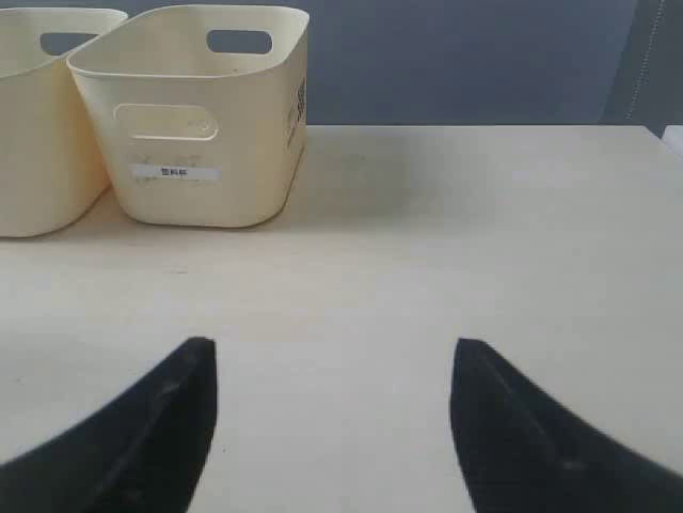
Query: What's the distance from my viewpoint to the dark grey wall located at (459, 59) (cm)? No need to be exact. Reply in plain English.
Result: 89 cm, roughly.
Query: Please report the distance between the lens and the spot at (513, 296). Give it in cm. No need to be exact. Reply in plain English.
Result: Somewhere near 40 cm.
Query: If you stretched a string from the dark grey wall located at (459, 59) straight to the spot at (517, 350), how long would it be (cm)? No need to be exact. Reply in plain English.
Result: Somewhere around 66 cm.
